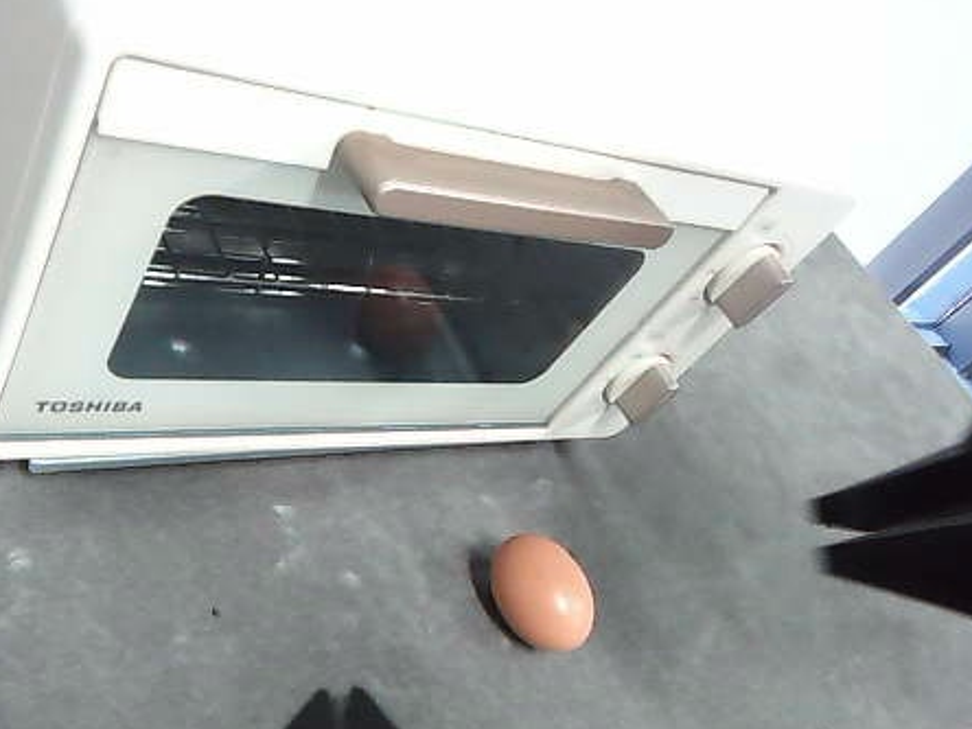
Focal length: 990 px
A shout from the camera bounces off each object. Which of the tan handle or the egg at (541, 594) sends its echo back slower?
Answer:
the egg
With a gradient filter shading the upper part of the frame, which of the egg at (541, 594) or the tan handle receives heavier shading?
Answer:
the tan handle
